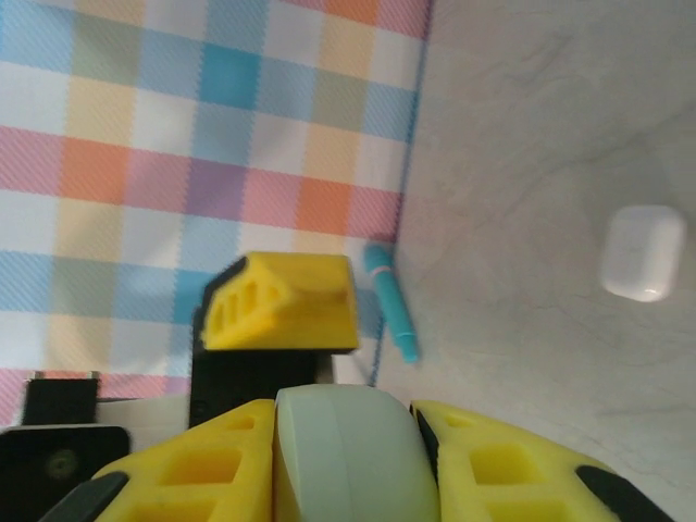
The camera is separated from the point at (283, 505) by 7.0 cm.
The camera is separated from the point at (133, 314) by 65.9 cm.
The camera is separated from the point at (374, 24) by 70.5 cm.
